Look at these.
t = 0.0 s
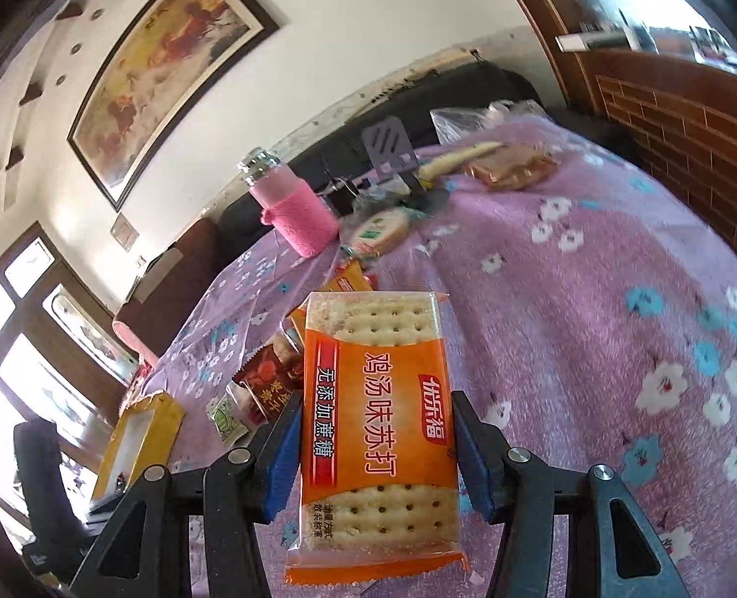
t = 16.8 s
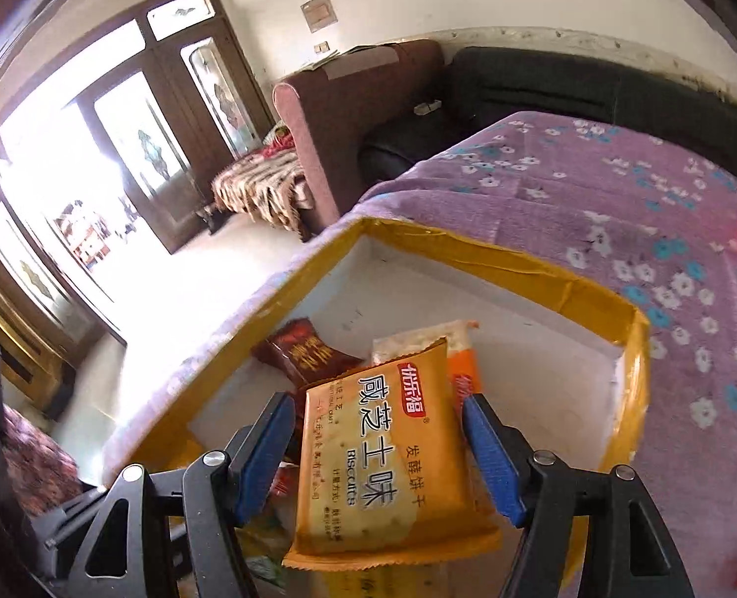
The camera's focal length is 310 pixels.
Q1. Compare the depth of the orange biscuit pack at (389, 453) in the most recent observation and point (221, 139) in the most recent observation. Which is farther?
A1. point (221, 139) in the most recent observation

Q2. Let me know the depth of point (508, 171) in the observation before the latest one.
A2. 25.9 centimetres

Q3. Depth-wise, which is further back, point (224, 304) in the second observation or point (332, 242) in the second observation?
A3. point (224, 304) in the second observation

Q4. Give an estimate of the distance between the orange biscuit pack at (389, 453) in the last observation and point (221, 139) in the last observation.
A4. 318.8 centimetres

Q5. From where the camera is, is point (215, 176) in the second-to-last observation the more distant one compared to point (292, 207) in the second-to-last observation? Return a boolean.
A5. true

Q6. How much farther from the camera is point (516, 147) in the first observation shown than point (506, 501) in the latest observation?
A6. 24.2 centimetres

